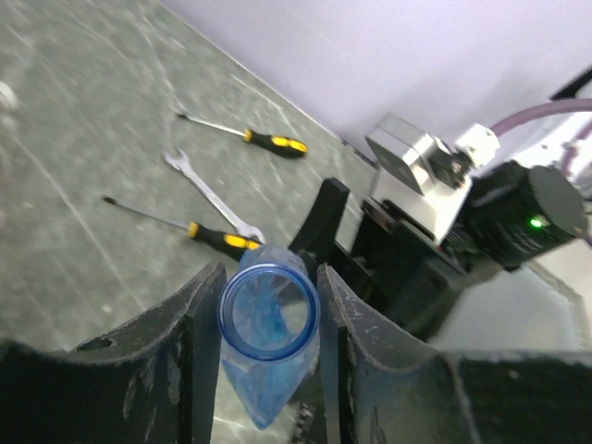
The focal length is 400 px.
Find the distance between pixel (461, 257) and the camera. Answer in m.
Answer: 0.300 meters.
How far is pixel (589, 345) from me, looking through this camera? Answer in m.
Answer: 0.830 meters.
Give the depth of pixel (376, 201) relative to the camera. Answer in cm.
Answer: 29.0 centimeters.
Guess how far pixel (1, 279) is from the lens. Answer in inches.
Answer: 13.5 inches.
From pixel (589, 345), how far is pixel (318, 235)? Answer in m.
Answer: 0.844 meters.
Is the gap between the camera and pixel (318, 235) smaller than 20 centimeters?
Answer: No.
